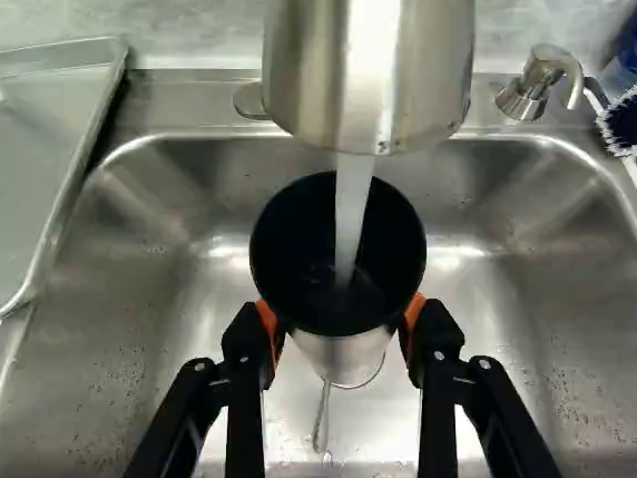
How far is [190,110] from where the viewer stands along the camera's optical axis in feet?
1.034

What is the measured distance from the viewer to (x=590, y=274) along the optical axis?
0.265m

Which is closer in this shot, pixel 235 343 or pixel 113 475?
pixel 235 343

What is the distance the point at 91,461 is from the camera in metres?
0.256

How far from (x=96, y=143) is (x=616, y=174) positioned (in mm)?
540

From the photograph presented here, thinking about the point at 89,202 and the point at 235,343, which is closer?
the point at 235,343

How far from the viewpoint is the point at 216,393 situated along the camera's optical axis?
0.116 meters

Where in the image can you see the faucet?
[370,62]

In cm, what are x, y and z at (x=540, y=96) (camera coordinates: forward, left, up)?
(26.6, -23.9, 15.4)

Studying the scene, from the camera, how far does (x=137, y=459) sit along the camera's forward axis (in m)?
0.088

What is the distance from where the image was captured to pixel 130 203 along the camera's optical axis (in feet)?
1.032

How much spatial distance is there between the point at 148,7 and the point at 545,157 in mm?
468

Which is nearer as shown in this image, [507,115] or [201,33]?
[507,115]

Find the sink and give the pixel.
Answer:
[507, 363]

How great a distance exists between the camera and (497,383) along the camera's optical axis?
0.104 m

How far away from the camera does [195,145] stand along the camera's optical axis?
30.4cm

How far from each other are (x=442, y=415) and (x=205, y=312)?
1.254 ft

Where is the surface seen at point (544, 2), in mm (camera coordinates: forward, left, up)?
(266, -248, 260)

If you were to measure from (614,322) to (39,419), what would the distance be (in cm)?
51.6
